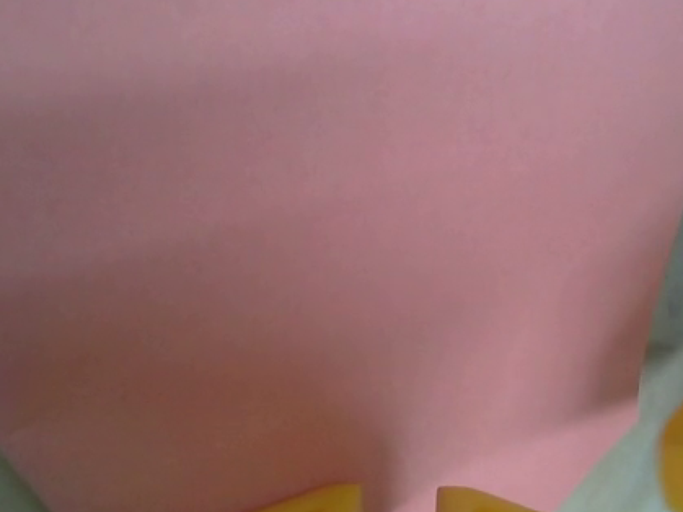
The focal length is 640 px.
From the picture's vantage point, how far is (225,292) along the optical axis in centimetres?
7.5

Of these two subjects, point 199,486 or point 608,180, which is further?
point 608,180

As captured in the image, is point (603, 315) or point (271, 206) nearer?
point (271, 206)

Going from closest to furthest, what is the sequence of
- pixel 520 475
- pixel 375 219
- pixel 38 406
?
pixel 38 406 → pixel 375 219 → pixel 520 475

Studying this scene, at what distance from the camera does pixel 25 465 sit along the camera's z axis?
0.216 feet

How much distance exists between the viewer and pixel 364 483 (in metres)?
0.09

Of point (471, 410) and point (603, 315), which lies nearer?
point (471, 410)

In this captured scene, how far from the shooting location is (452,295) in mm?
97

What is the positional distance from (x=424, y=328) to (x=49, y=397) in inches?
1.99

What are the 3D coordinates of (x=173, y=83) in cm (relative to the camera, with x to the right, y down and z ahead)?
(-1.7, -1.8, 6.8)

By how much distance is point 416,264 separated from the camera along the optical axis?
0.300ft

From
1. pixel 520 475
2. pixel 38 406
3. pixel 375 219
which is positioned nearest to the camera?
pixel 38 406

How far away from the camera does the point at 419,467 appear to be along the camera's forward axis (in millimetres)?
99

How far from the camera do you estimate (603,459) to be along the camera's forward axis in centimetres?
13.7

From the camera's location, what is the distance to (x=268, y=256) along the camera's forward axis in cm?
7.7

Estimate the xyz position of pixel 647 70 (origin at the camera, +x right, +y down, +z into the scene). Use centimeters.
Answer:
(6.1, -3.7, 12.5)

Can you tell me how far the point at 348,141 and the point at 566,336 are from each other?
6.5 centimetres

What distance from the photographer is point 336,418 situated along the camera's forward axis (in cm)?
8.7

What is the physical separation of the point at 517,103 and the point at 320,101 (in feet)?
0.13

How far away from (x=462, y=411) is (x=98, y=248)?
0.06 metres

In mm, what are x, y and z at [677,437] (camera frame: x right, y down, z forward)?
(53, 29, 96)

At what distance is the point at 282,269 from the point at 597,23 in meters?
0.08

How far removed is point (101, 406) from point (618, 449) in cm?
11.8
